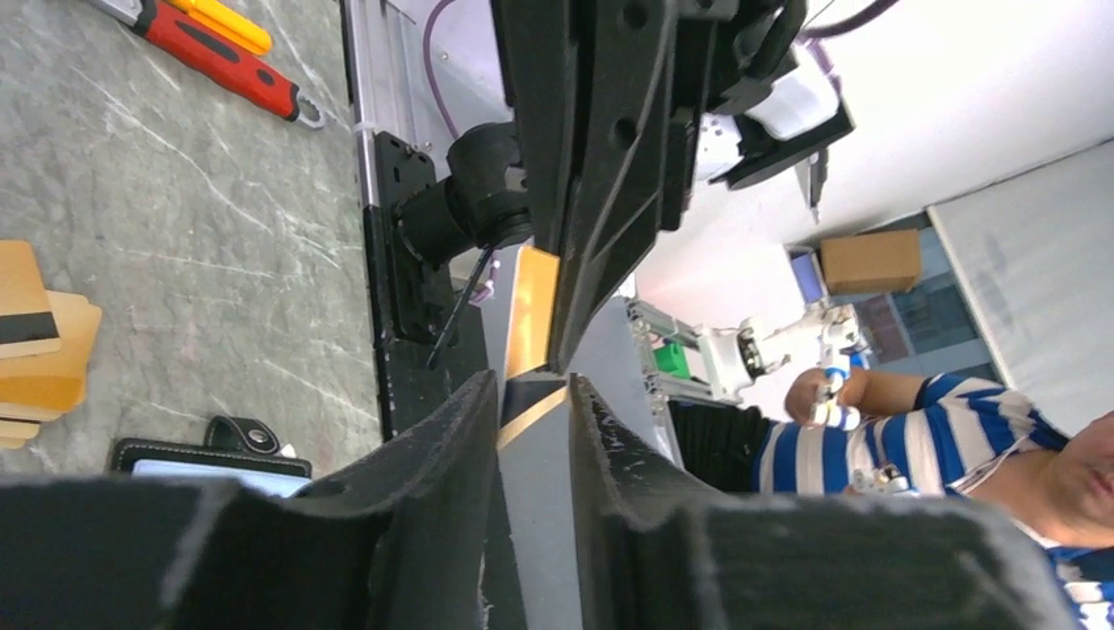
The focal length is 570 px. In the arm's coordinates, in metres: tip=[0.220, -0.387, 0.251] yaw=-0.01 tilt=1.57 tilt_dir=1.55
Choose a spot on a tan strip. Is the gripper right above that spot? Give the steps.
Tan strip: pixel (539, 265)
Where the gripper would land: (134, 546)
Error right in the picture: about 0.005 m
Error up in the picture: about 0.049 m
Picture right, in the arm's axes = (cos(yaw), sin(yaw)) = (cos(-0.01), sin(-0.01)) = (1.000, -0.010)
Picture up, in the arm's axes = (-sin(yaw), cos(yaw)) = (0.010, 1.000)
Move = error right * picture right + error up * picture up = 0.005 * (1.000, -0.010) + 0.049 * (0.010, 1.000) = (0.005, 0.049) m
New position = tip + move = (0.220, -0.387) + (0.005, 0.049) = (0.225, -0.338) m
Length of the move = sqrt(0.005^2 + 0.049^2) = 0.049 m
Lined up (within 0.02 m)? 0.049 >= 0.02, so no
